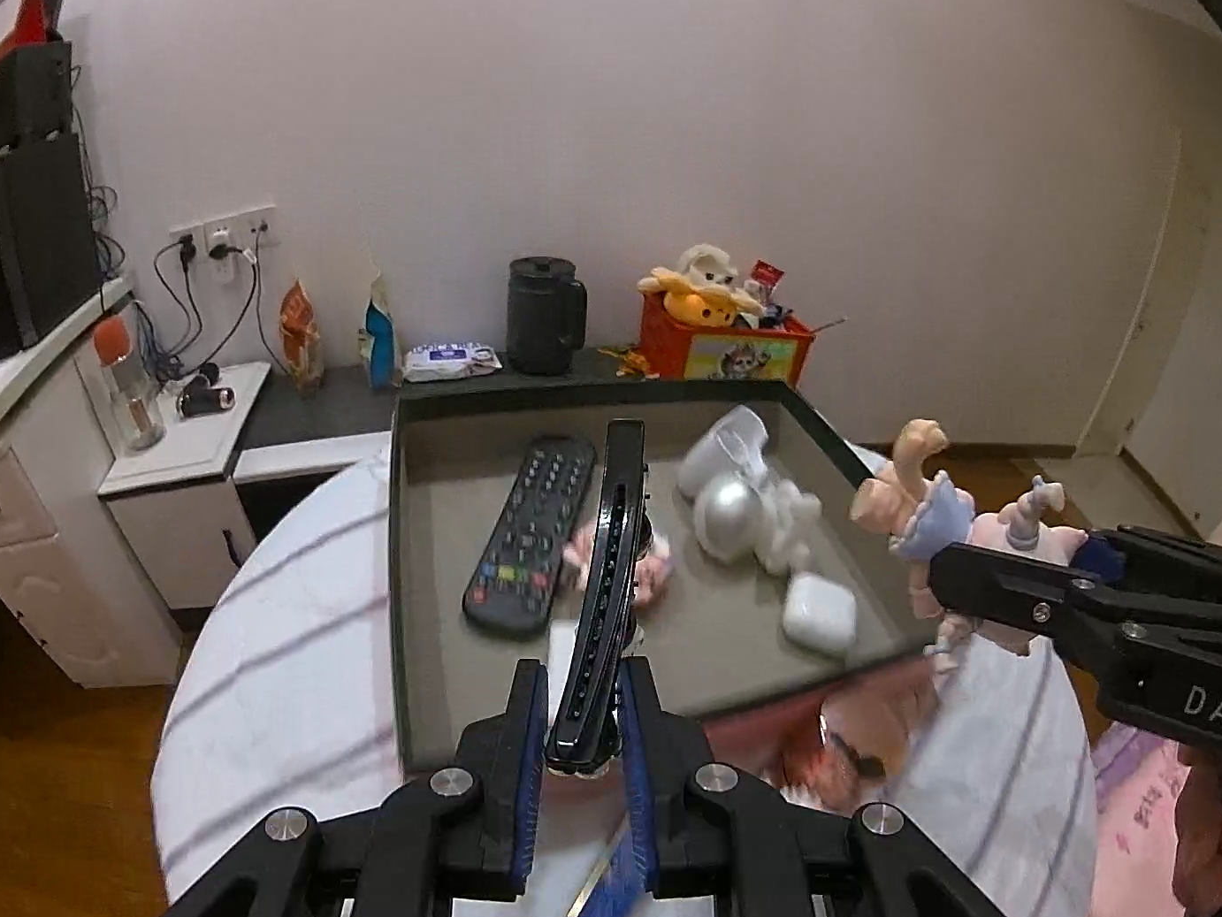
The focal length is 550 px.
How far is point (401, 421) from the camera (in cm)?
31.4
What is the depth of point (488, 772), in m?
0.08
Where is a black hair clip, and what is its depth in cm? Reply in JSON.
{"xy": [611, 574], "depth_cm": 13.2}
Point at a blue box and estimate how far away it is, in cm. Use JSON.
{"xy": [601, 910], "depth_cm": 16.8}
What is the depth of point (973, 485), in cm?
170.8
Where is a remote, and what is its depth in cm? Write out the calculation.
Pixel: (530, 539)
Edges: (495, 523), (566, 546)
Apparent size = √((566 − 495)² + (546 − 523)²) = 75 px
True size ≈ 4.2 cm
Depth = focal length × true size ÷ apparent size = 550 × 4.2 ÷ 75 = 30.8 cm
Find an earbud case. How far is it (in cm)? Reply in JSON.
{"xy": [819, 613], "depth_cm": 26.6}
